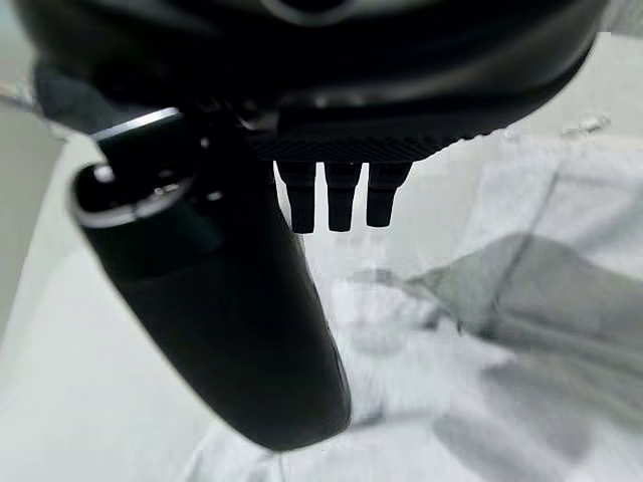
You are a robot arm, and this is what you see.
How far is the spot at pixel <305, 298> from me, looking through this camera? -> 3.2 in.
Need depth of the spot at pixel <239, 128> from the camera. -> 2.5 in.
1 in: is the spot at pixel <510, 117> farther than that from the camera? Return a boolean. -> True
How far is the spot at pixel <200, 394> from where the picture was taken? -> 3.4 in.
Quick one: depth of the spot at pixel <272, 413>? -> 3.6 in.
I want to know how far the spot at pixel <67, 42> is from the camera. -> 2.0 in.
